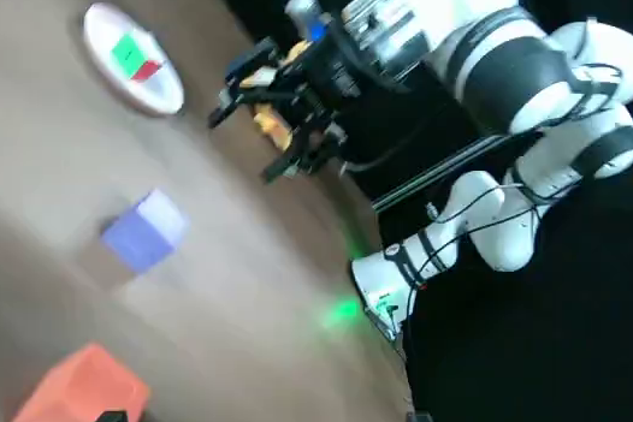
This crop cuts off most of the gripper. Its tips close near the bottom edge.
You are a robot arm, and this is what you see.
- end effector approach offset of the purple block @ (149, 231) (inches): 13.3
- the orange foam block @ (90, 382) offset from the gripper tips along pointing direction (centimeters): 18.0
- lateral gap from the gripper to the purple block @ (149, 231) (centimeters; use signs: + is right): -14.8
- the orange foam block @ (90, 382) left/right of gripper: left
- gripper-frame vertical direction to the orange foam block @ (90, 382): down
